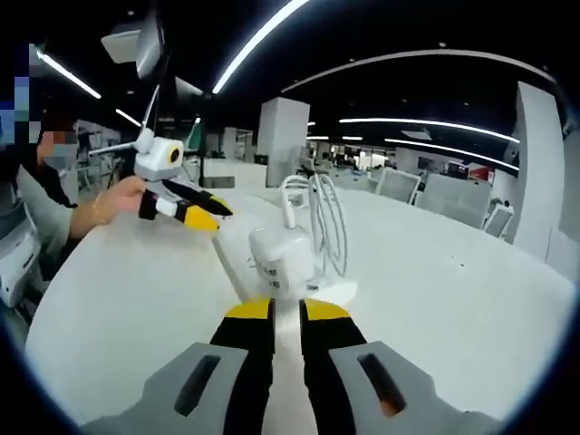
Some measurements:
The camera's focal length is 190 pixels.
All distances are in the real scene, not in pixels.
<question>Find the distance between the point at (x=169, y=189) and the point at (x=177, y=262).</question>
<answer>~4.9 inches</answer>
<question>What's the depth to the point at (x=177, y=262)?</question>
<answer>That's 8.0 inches.</answer>
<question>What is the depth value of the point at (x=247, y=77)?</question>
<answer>137.6 inches.</answer>
